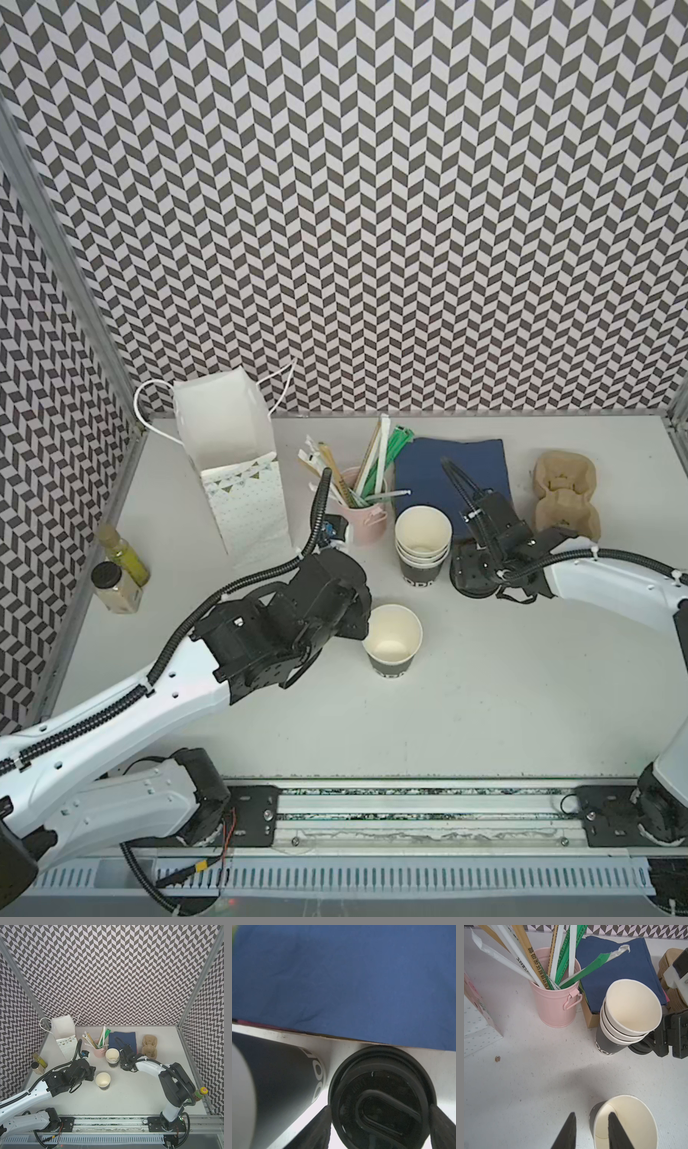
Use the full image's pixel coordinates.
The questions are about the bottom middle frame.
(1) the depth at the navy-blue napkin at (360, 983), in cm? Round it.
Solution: roughly 10 centimetres
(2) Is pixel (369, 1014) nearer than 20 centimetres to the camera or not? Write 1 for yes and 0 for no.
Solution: 1
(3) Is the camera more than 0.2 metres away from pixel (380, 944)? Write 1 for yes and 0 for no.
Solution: 0
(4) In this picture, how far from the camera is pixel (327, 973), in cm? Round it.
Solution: roughly 11 centimetres
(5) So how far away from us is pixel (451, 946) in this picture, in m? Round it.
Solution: roughly 0.08 metres
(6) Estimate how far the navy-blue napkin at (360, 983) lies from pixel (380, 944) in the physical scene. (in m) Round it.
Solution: roughly 0.03 metres
